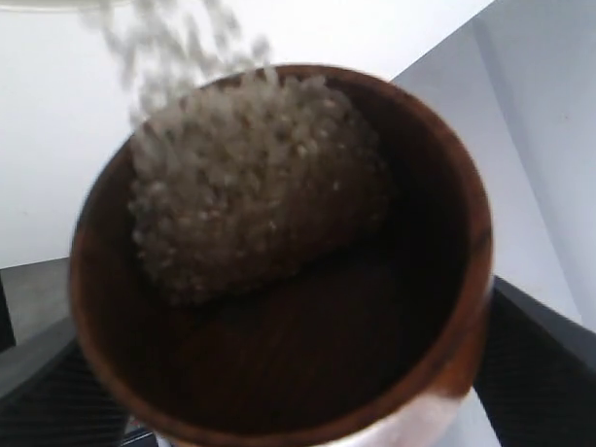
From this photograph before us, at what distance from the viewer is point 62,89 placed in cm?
25.1

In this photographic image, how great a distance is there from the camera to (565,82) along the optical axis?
45.4 centimetres

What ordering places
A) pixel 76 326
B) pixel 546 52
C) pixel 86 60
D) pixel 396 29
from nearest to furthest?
pixel 76 326 < pixel 86 60 < pixel 396 29 < pixel 546 52

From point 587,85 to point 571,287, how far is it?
0.200 metres

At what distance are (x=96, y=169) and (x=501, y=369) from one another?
0.329 metres

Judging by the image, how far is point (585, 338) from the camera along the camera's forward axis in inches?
3.23

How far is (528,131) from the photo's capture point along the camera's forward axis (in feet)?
1.600

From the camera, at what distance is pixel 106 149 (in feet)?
1.094

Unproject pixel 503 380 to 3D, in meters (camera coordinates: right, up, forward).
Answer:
(0.042, -0.032, 0.100)

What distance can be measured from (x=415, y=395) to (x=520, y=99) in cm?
49.1

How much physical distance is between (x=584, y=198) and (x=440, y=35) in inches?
9.41

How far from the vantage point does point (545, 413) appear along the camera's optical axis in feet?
0.282

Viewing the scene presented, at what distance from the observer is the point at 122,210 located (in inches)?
3.92

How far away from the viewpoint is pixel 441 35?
348 millimetres

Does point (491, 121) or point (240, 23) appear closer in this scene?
point (240, 23)

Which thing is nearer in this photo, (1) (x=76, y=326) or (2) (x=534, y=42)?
(1) (x=76, y=326)

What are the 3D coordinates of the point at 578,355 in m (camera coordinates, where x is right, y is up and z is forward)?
(0.044, -0.021, 0.077)

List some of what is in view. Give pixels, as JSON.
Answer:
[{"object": "wooden cup", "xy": [331, 339]}]
